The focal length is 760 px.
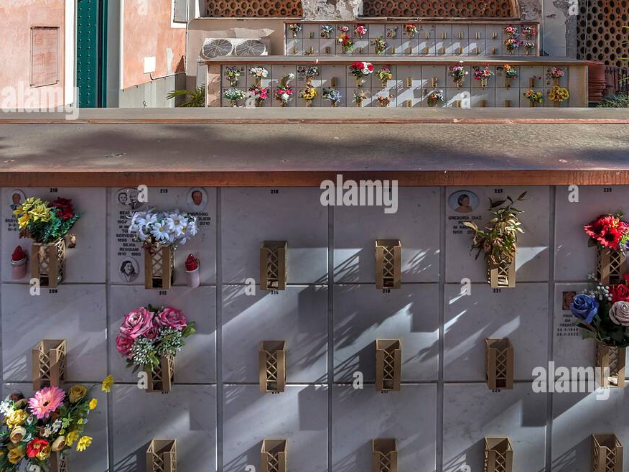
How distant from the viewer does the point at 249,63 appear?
8.03 m

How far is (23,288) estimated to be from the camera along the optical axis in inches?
97.2

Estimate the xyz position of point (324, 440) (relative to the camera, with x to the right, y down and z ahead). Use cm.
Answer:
(3, 67, 250)

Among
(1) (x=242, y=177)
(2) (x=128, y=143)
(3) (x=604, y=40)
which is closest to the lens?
(1) (x=242, y=177)

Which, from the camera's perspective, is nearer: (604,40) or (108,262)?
(108,262)

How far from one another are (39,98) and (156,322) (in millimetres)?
5634

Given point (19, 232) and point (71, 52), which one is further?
point (71, 52)

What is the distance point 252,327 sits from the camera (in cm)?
246

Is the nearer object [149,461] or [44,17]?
[149,461]

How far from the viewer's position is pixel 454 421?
248 centimetres

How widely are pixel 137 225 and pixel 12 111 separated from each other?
237 centimetres

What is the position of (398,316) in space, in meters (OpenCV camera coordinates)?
(0.27, 0.26, 2.44)

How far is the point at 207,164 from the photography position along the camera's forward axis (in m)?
2.42

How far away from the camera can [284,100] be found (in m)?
8.02

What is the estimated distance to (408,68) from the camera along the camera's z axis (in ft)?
27.1

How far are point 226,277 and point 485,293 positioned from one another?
836 mm

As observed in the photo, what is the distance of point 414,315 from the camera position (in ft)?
8.00

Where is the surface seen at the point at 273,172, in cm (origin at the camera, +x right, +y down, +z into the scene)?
(-12, -19, 227)

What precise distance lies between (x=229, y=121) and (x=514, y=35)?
9469mm

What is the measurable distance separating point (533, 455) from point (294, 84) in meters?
6.18

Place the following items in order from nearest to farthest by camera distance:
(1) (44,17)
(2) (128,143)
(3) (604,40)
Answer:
(2) (128,143), (1) (44,17), (3) (604,40)

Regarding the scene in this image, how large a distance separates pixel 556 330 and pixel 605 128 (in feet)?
4.24

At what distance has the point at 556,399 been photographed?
246 centimetres
